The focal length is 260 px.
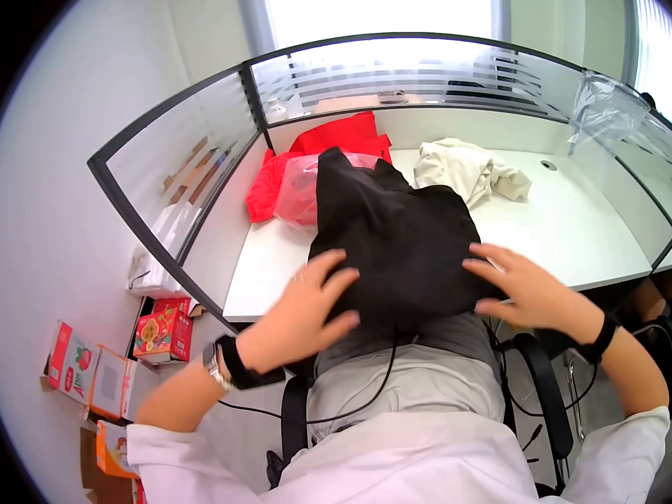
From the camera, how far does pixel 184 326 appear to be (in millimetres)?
1315

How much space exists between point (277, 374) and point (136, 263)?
1.576 metres

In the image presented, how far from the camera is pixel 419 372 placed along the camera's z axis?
14.37 inches

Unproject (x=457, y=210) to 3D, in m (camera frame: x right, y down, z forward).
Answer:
(0.231, -0.084, 0.451)

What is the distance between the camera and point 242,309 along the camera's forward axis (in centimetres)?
59.8

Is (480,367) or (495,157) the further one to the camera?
(495,157)

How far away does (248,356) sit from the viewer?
25.9 centimetres

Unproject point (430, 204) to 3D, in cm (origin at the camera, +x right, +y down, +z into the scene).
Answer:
(18.0, -9.4, 47.1)

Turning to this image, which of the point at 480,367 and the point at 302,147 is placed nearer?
the point at 480,367

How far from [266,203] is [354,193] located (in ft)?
0.854

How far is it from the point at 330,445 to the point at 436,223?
409mm

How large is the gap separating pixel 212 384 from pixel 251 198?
0.409 m

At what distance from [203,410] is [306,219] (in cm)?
34.8

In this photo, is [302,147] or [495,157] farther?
[302,147]

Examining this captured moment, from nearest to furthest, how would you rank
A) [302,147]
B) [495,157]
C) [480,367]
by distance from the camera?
[480,367], [495,157], [302,147]

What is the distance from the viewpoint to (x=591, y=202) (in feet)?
1.489

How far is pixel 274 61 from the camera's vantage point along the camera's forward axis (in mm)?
774

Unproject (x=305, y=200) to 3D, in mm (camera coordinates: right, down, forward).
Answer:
(-54, -90, 440)

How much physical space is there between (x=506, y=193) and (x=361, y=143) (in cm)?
38.2

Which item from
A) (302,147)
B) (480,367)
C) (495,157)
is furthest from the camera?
(302,147)

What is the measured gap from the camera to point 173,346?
114.4 cm

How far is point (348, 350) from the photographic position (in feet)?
1.555

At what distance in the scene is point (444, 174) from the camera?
511mm
